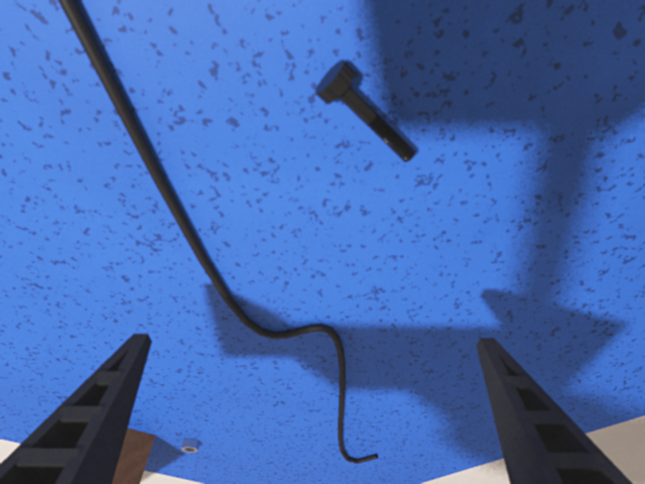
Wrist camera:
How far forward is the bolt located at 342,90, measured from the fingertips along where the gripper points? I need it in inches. About 0.9 inches.
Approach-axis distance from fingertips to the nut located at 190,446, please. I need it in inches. About 0.9 inches.
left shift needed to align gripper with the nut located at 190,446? Yes.
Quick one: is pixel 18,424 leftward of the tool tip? Yes.
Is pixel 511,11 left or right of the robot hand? Right.
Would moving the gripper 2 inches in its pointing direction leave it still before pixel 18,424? No.
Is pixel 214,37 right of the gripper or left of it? Left.
